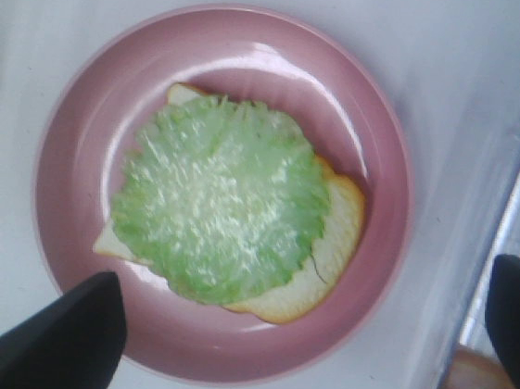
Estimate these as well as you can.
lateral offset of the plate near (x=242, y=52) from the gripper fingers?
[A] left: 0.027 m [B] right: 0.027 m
A
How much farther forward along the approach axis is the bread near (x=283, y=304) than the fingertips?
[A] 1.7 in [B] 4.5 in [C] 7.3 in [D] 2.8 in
B
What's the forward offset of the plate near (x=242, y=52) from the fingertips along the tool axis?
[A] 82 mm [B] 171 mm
B
